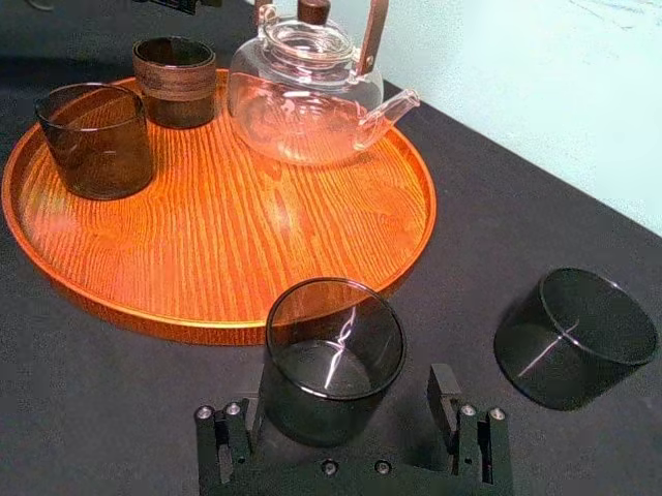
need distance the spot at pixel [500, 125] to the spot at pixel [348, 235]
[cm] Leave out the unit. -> 27.4
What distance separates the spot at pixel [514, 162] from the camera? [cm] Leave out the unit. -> 44.3
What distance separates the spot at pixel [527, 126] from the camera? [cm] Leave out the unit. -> 44.7
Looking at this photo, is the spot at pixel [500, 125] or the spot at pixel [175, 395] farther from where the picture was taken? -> spot at pixel [500, 125]
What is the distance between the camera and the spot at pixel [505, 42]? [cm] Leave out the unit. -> 42.4
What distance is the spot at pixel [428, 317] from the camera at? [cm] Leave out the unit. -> 27.5
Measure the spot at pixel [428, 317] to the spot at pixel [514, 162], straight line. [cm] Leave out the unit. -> 25.8
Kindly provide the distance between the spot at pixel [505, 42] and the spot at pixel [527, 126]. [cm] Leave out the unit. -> 9.1
